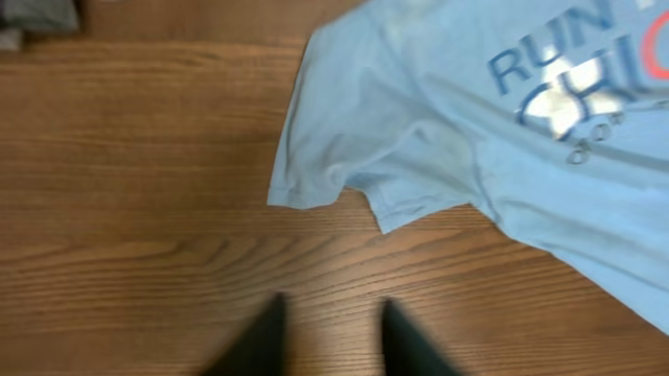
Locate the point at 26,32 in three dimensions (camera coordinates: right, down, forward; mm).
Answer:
(-229, -116, 250)

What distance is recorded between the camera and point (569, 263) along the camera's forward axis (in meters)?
0.326

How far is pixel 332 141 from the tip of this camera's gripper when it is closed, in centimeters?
20.3

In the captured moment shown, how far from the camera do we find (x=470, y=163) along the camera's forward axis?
0.298 m

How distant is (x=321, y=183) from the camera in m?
0.291

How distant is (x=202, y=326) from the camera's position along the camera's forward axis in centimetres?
30.9

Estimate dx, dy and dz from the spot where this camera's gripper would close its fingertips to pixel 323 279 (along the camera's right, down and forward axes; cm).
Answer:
(-1.0, 4.8, 21.4)

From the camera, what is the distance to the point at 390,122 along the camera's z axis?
0.937ft

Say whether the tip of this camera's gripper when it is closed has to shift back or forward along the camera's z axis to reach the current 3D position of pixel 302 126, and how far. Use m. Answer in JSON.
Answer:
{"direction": "forward", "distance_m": 0.184}

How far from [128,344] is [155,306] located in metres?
0.046

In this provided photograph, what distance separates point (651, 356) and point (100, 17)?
60.4 centimetres

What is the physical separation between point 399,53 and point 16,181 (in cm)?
32.6

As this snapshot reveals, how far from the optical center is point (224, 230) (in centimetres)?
29.3

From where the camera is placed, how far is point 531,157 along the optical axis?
0.302 m

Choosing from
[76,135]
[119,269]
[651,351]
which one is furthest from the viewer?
[651,351]

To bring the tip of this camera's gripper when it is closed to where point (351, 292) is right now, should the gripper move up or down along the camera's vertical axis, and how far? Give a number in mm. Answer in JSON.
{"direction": "down", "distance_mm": 62}

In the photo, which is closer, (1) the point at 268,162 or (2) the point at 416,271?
(1) the point at 268,162

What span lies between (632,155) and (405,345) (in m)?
0.363

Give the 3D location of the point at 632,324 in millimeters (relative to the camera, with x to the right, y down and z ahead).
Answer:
(306, 139, 347)

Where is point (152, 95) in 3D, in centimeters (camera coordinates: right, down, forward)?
(-14.5, -7.4, 26.6)

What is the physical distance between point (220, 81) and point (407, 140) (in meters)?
0.160

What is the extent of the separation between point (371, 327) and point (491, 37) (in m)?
0.278

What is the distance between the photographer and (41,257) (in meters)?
0.284

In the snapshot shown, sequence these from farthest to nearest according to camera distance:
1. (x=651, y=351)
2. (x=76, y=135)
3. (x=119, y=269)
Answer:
(x=651, y=351) → (x=119, y=269) → (x=76, y=135)

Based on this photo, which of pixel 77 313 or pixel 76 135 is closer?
pixel 76 135

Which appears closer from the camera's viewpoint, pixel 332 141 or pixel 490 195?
pixel 332 141

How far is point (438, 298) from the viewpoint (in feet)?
1.059
